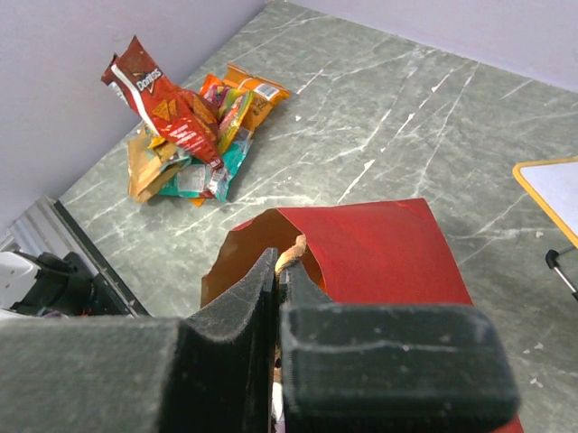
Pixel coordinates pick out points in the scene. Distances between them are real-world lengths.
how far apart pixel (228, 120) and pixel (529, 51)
About 50.8 cm, straight-line.
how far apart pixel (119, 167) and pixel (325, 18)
About 56.1 cm, straight-line.
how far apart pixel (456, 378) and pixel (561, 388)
About 48.9 cm, straight-line.
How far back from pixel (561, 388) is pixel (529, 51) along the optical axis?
Around 17.3 cm deeper.
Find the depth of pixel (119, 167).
74.7 cm from the camera.
